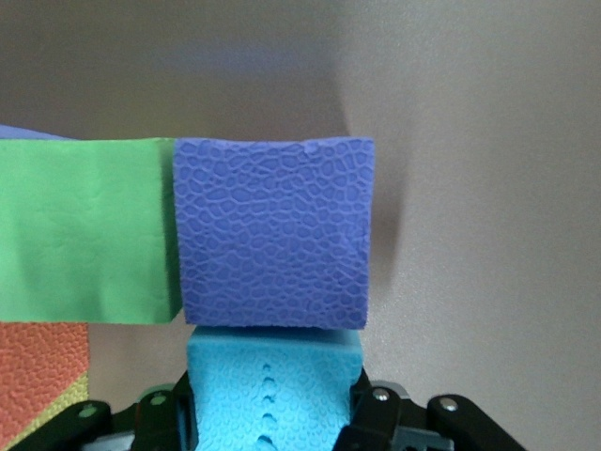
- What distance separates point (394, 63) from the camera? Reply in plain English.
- Somewhere near 6 inches.
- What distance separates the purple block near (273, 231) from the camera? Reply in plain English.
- Somewhere near 4 inches.
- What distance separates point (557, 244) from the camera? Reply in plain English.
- Somewhere near 7 inches.
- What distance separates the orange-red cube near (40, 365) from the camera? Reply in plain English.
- Somewhere near 6 inches.
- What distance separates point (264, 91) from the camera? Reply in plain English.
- Somewhere near 6 inches.
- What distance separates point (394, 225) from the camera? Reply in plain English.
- Somewhere near 7 inches.
